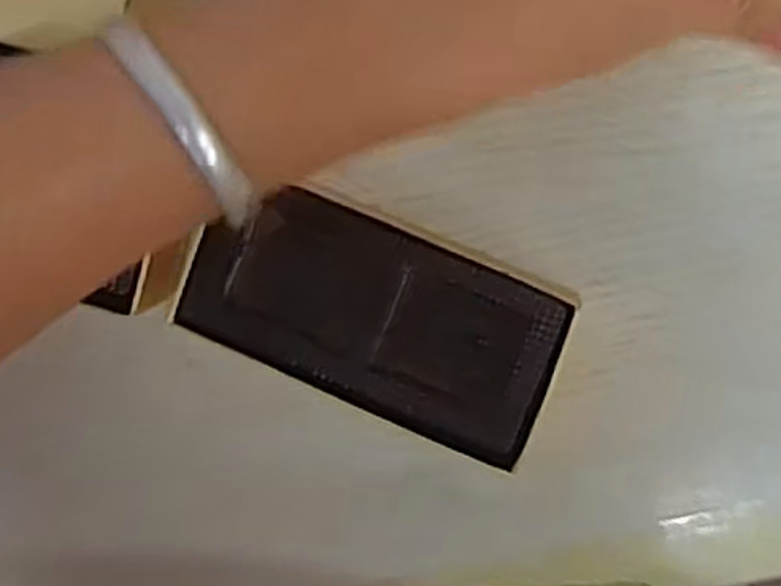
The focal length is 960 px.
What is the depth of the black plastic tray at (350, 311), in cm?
30.5
